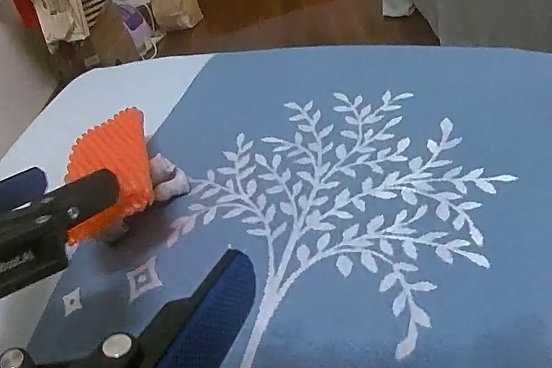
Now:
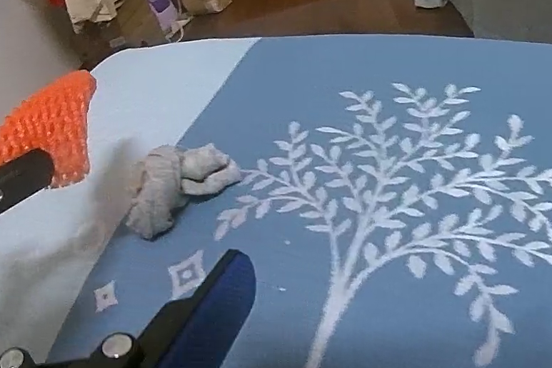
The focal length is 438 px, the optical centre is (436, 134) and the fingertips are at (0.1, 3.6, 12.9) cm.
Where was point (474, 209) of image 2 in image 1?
[401, 210]
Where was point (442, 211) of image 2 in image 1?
[370, 212]
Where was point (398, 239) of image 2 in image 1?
[328, 241]
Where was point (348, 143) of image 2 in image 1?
[289, 151]
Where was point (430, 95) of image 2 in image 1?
[367, 103]
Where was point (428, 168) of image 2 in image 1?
[360, 172]
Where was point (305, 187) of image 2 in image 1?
[247, 194]
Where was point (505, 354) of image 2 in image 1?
[423, 348]
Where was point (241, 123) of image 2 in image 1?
[194, 136]
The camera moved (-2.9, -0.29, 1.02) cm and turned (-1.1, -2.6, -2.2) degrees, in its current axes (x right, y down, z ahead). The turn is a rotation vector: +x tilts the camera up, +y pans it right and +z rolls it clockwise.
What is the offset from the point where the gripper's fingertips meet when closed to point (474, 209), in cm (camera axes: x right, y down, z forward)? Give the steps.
In image 1: (401, 210)
Lens distortion: small
Without the rotation = (401, 210) rotated by (1.1, 2.6, 2.2) degrees = (418, 200)
Parallax in x = 418 − 474 = -56 px
Pixels from centre = 418 − 436 = -18 px
Depth = (focal length × move right − pixels from centre × move ahead) / parallax = (438 × (-2.9) − (-18) × 1.02) / (-56) = (-1270.2 − (-18.36)) / (-56) = -1251.84 / (-56) = 22.4 cm
Right of the camera = (x − centre x) × depth / focal length = (474 − 436) × 22.4 / 438 = 1.9 cm
Down from the camera = (y − centre y) × depth / focal length = (209 − 134) × 22.4 / 438 = 3.8 cm
From the fingertips = (right, down, depth) − fingertips = (1.9, 3.8, 22.4) − (0.1, 3.6, 12.9) = (1.8, 0.2, 9.5) cm
Would closing now pinch that exact spot? no
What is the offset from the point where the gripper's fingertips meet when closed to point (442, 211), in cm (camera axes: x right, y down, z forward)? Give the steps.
In image 1: (370, 212)
Lens distortion: small
Without the rotation = (370, 212) rotated by (1.1, 2.6, 2.2) degrees = (388, 201)
Parallax in x = 388 − 442 = -54 px
Pixels from centre = 388 − 436 = -48 px
Depth = (focal length × move right − pixels from centre × move ahead) / parallax = (438 × (-2.9) − (-48) × 1.02) / (-54) = (-1270.2 − (-48.96)) / (-54) = -1221.24 / (-54) = 22.6 cm
Right of the camera = (x − centre x) × depth / focal length = (442 − 436) × 22.6 / 438 = 0.3 cm
Down from the camera = (y − centre y) × depth / focal length = (211 − 134) × 22.6 / 438 = 4.0 cm
From the fingertips = (right, down, depth) − fingertips = (0.3, 4.0, 22.6) − (0.1, 3.6, 12.9) = (0.2, 0.4, 9.7) cm
Would closing now pinch that exact spot? no
